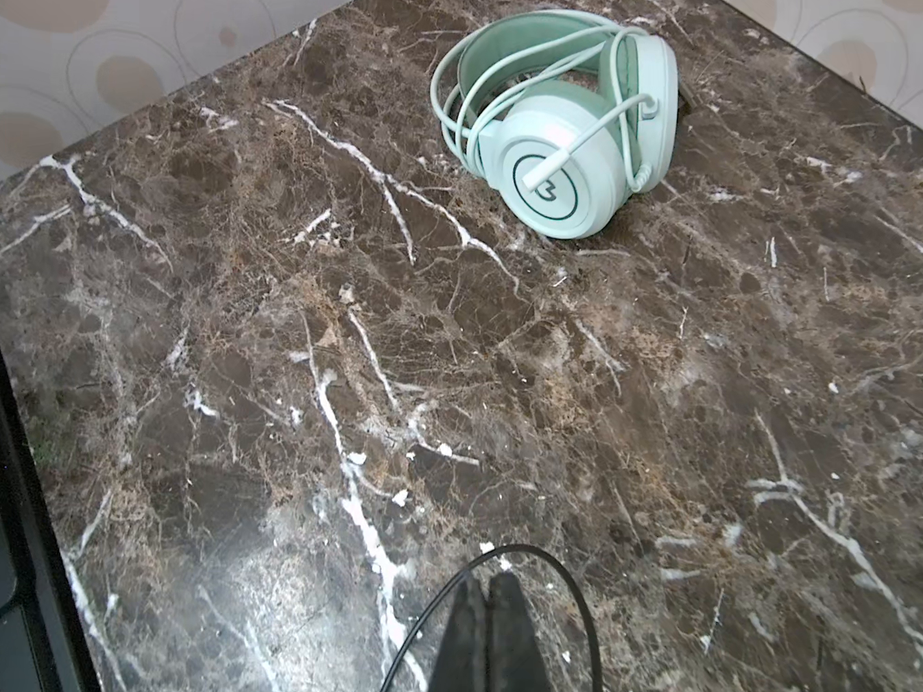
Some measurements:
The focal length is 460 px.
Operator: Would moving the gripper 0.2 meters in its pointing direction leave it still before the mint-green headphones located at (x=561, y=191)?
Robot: yes
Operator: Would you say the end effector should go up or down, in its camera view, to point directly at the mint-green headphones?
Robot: up
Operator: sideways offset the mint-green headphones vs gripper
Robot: 0.053 meters right
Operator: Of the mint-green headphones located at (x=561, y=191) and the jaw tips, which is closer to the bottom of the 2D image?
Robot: the jaw tips
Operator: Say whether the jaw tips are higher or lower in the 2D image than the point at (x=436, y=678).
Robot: higher
